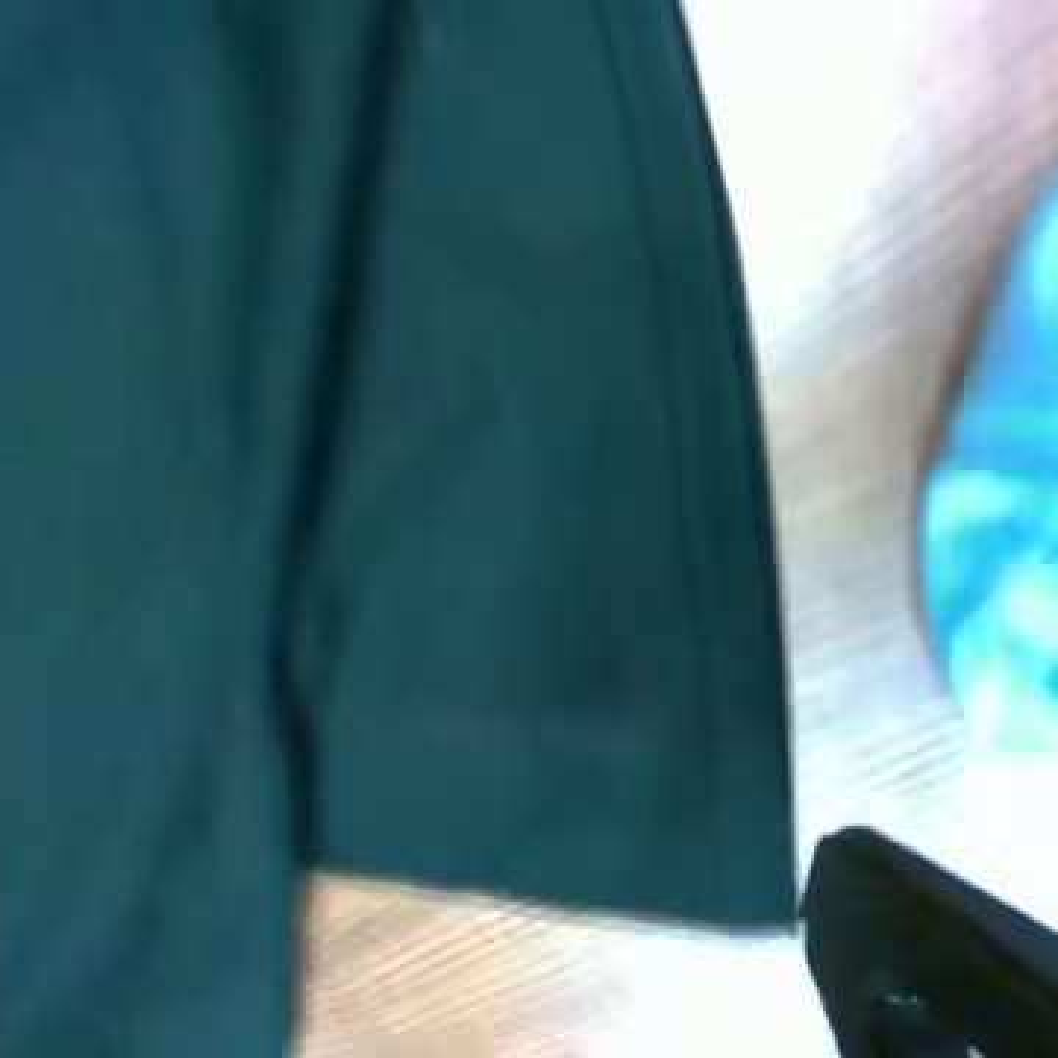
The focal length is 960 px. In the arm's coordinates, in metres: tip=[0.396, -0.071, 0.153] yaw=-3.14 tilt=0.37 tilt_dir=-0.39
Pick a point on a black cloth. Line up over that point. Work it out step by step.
Black cloth: pixel (116, 465)
Spot straight below the gripper: (615, 492)
Gap right in the image ≈ -0.152 m
Gap up in the image ≈ -0.007 m (as if seen from straight overhead; perspective puts the point's pixel above the landing spot)
Image right, in the arm's axes = (cos(yaw), sin(yaw)) = (cos(-3.14), sin(-3.14)) = (-1.000, -0.002)
Image up, in the arm's axes = (-sin(yaw), cos(yaw)) = (0.002, -1.000)
Move = gap right · image right + gap up · image up = -0.152 · (-1.000, -0.002) + (-0.007) · (0.002, -1.000) = (0.152, 0.007) m
Target = tip + move = (0.396, -0.071) + (0.152, 0.007) = (0.548, -0.064) m
Length of the move = √(0.152² + 0.007²) = 0.152 m
Lined up before the move (within 0.02 m)? 0.152 ≥ 0.02, so no
